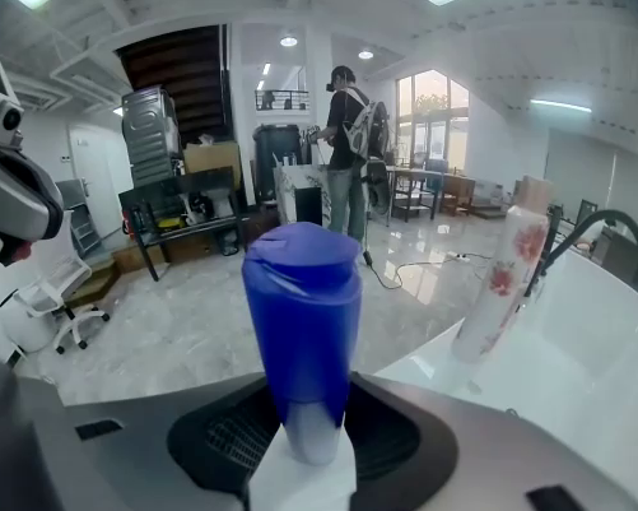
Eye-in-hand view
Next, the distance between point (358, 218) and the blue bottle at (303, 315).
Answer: Roughly 1.72 metres
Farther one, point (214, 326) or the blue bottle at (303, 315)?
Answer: Point (214, 326)
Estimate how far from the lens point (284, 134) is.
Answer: Roughly 2.14 metres
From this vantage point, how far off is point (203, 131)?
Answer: Roughly 2.87 metres
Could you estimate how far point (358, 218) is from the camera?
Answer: Roughly 1.70 metres
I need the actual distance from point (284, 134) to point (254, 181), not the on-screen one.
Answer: Roughly 0.68 metres
